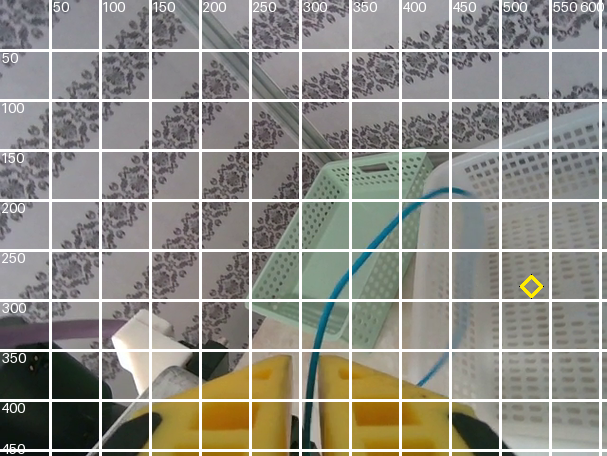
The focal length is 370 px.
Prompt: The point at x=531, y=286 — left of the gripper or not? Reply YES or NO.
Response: NO

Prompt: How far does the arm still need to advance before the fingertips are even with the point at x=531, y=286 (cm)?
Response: 29.4 centimeters

